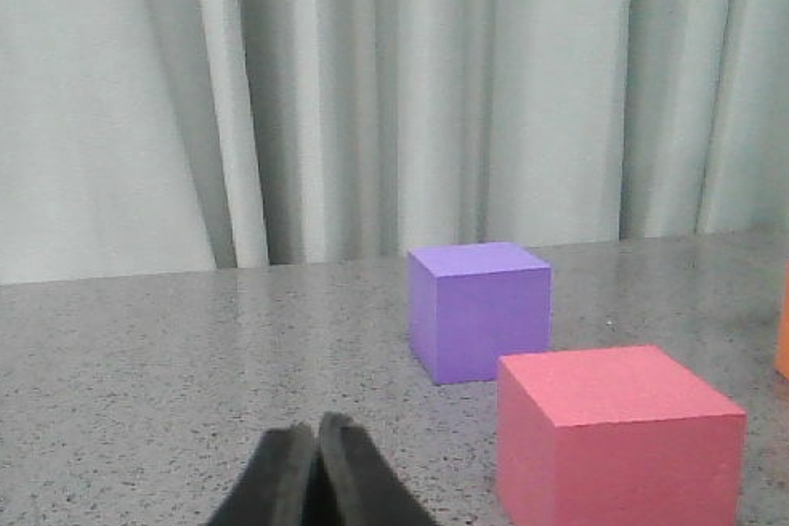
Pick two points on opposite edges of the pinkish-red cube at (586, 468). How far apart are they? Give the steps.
Real size ≈ 8.3 cm
Opposite edges: (498, 474), (739, 458)
Size in pixels = √((739 − 498)² + (474 − 458)²) = 242 px
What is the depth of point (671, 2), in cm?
64.0
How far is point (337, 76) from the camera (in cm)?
63.6
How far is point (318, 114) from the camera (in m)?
0.63
